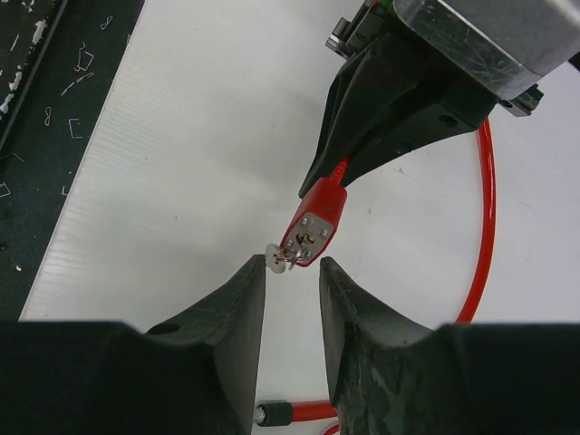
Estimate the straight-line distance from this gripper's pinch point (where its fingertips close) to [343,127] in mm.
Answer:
76

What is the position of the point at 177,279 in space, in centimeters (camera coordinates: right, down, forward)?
(-8.2, 4.1, 25.1)

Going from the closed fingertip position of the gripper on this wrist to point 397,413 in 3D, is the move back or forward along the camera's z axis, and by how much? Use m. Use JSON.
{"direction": "back", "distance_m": 0.096}

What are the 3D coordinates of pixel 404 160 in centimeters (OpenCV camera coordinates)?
(11.6, -6.3, 36.9)

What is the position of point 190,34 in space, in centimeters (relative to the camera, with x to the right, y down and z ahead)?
(-7.7, -14.0, 26.3)

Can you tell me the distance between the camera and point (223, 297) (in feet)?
0.324

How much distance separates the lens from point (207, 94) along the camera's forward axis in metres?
0.268

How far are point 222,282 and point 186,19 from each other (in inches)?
7.80

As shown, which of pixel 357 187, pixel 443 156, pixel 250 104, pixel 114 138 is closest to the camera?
pixel 114 138

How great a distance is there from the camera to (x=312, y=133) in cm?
31.2

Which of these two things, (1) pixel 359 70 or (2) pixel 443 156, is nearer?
(1) pixel 359 70

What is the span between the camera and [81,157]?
239 mm

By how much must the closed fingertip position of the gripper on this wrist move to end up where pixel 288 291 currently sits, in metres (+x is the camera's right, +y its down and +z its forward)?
(-0.003, 0.039, 0.145)

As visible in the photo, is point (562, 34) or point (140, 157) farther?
point (140, 157)

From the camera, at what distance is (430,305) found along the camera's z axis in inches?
14.92

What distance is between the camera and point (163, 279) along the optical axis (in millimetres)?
247

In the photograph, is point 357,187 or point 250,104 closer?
point 250,104

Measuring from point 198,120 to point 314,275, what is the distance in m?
0.157

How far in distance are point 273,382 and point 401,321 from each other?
0.233 meters

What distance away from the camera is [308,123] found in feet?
1.021

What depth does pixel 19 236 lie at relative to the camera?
22.1 centimetres

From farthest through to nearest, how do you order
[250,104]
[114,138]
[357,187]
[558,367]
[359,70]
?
1. [357,187]
2. [250,104]
3. [114,138]
4. [359,70]
5. [558,367]

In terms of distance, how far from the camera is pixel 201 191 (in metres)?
0.263

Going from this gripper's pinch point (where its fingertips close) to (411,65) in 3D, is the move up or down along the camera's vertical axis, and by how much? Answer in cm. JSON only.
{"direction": "up", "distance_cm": 7.7}

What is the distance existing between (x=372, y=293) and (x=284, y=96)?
0.197 metres

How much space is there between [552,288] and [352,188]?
383 mm

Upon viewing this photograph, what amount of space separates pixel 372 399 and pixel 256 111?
0.258 meters
